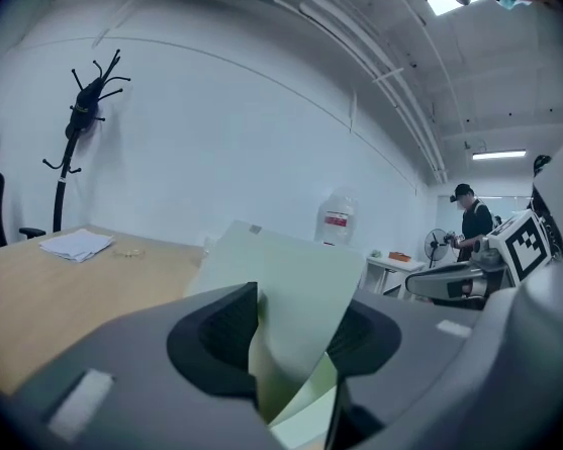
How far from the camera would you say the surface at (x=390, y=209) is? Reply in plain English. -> Looks like 194.0 cm.
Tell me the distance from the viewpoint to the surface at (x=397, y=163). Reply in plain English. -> Its depth is about 198.7 cm.
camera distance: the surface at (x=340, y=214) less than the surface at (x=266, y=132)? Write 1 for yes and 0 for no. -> 0
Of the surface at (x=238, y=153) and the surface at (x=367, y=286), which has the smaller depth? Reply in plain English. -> The surface at (x=238, y=153), it seems.
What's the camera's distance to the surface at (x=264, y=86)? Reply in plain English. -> Close to 90.3 cm.
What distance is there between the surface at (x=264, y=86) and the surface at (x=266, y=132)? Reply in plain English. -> Around 41.2 cm.
